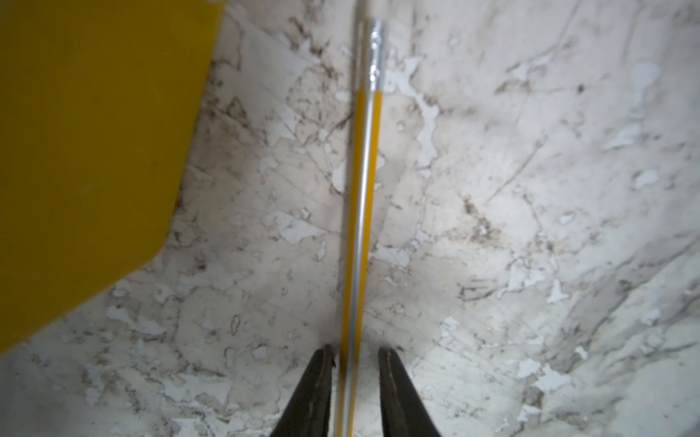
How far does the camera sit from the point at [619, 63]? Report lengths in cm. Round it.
about 6 centimetres

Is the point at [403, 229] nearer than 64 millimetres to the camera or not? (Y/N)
N

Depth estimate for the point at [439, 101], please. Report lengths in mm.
about 69 millimetres

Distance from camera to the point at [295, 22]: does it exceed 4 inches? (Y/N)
N

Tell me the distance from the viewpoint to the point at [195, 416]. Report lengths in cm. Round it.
about 11 centimetres

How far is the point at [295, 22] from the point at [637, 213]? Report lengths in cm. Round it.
about 11 centimetres

